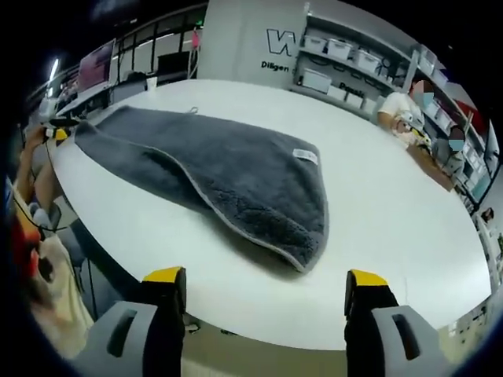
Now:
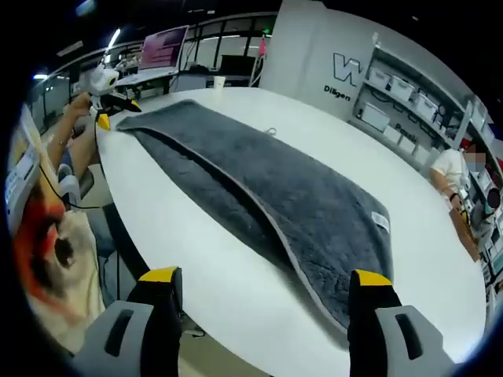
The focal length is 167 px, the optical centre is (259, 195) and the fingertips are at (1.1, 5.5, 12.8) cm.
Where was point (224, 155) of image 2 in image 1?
[150, 139]
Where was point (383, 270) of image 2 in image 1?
[309, 195]
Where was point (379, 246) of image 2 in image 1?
[301, 174]
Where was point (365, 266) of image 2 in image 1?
[284, 195]
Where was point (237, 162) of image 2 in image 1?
[159, 140]
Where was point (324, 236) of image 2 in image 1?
[232, 175]
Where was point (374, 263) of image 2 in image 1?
[296, 191]
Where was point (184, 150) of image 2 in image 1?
[121, 144]
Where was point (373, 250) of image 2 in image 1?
[294, 179]
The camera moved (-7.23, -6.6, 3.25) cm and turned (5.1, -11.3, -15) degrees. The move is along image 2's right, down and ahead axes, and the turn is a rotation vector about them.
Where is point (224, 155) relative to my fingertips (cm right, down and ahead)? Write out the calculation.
In image 1: (150, 139)
Lens distortion: too large to triangulate
Depth by eye: about 29.4 cm
Right of the camera: about -6.5 cm
Down from the camera: about -7.4 cm
From the fingertips = (right, down, depth) - fingertips = (-6.5, -7.4, 29.4) - (1.1, 5.5, 12.8) = (-7.6, -12.9, 16.6) cm
Is that point where the fingertips would close? no
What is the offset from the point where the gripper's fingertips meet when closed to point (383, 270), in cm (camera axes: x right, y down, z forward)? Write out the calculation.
In image 1: (309, 195)
Lens distortion: too large to triangulate
Depth by eye: about 17.4 cm
Right of the camera: about 18.0 cm
Down from the camera: about 11.0 cm
From the fingertips = (right, down, depth) - fingertips = (18.0, 11.0, 17.4) - (1.1, 5.5, 12.8) = (16.9, 5.5, 4.6) cm
Is that point where the fingertips would close? no
